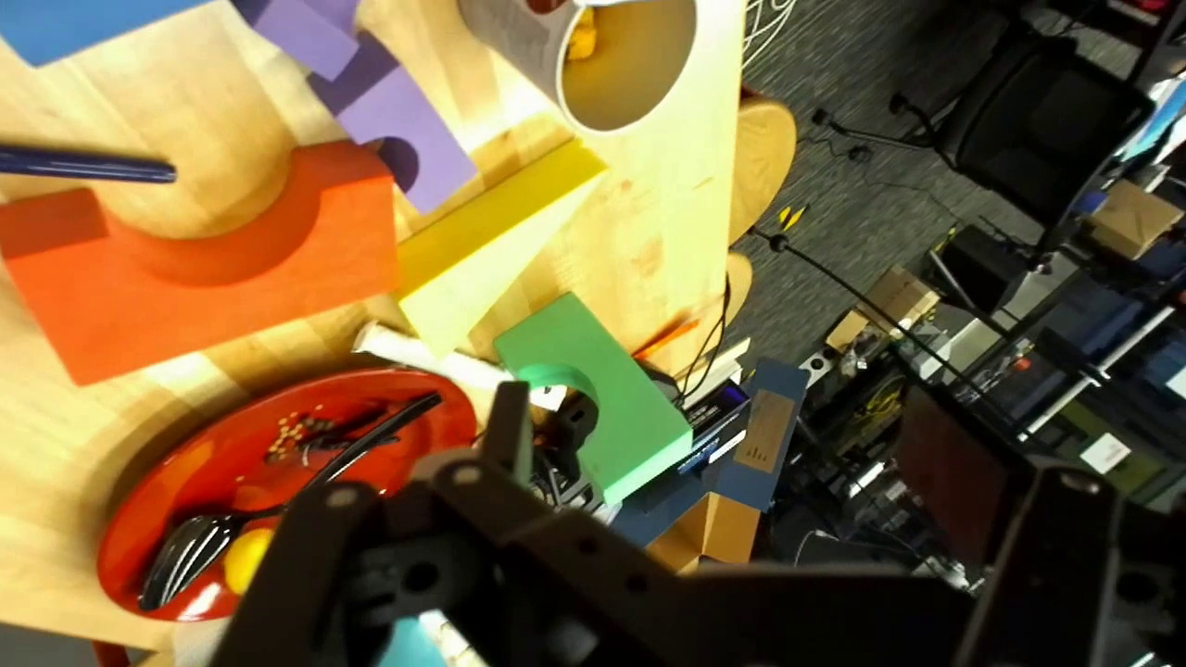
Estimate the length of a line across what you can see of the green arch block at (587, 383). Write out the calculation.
True size ≈ 15.9 cm
Endpoints: (536, 313), (656, 476)
Size in pixels = √((656 − 536)² + (476 − 313)²) = 202 px
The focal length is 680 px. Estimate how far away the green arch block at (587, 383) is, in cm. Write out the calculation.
Distance from the camera = focal length × true size ÷ size in pixels = 680 × 15.9 ÷ 202 = 53.5 cm
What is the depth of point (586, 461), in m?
0.472
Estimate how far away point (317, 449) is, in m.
0.470
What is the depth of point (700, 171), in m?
0.536
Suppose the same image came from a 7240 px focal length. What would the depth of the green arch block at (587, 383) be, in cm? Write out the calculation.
Distance from the camera = focal length × true size ÷ size in pixels = 7240 × 15.9 ÷ 202 = 569.9 cm
